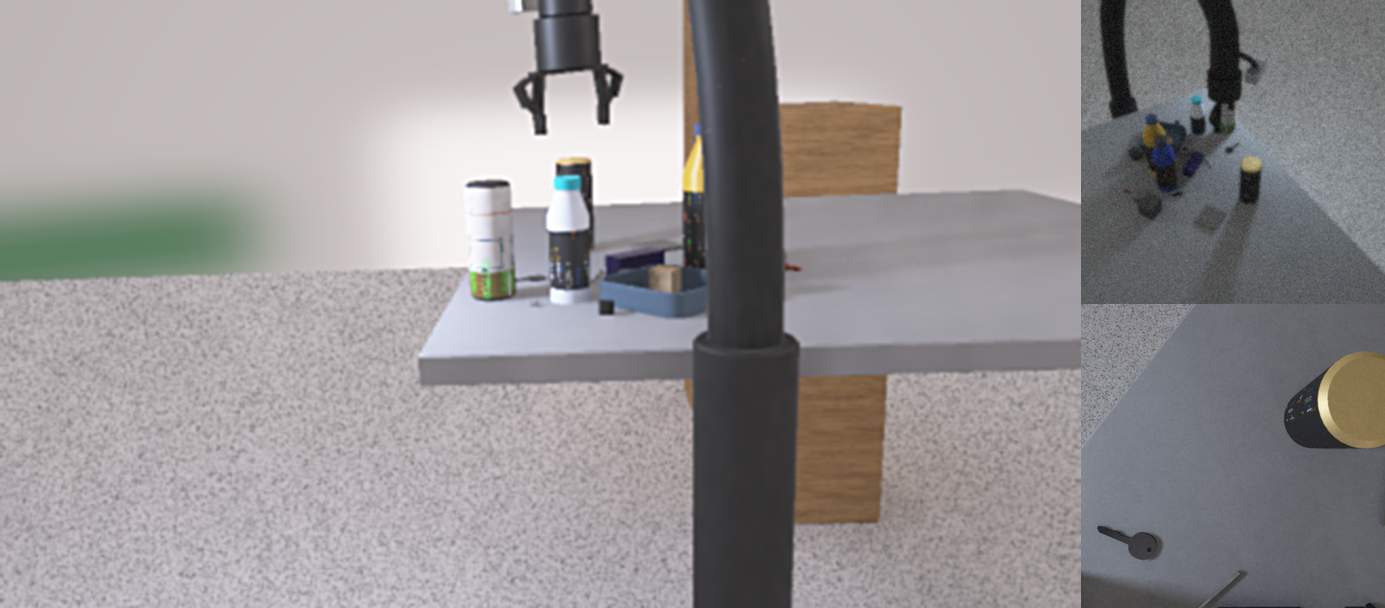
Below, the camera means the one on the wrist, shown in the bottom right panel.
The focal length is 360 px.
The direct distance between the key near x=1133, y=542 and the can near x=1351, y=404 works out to 22 cm.
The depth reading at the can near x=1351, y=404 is 19 cm.
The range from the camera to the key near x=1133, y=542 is 32 cm.
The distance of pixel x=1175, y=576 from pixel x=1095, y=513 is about 9 cm.
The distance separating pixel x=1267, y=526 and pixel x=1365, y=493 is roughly 9 cm.
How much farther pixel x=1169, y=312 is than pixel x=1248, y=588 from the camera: 87 cm.
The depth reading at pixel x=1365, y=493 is 33 cm.
